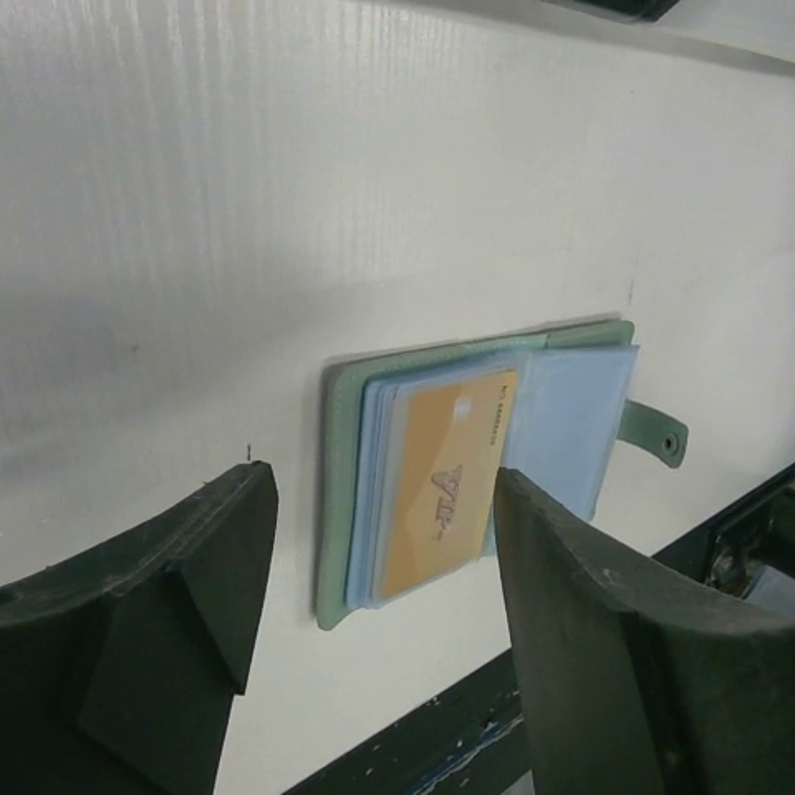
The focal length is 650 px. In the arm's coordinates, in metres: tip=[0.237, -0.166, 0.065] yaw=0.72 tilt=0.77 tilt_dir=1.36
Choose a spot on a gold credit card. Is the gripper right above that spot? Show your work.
Gold credit card: at (457, 421)
Spot straight below the gripper: (269, 390)
Error right in the image ~ 0.066 m
Error up in the image ~ -0.028 m
Image right, in the arm's axes = (cos(yaw), sin(yaw)) = (cos(0.72), sin(0.72)) = (0.752, 0.659)
Image up, in the arm's axes = (-sin(yaw), cos(yaw)) = (-0.659, 0.752)
Move = error right * image right + error up * image up = 0.066 * (0.752, 0.659) + (-0.028) * (-0.659, 0.752) = (0.068, 0.022) m
New position = tip + move = (0.237, -0.166) + (0.068, 0.022) = (0.305, -0.144) m
Distance to move = sqrt(0.068**2 + 0.022**2) = 0.071 m
Lined up (within 0.02 m)? 0.071 >= 0.02, so no
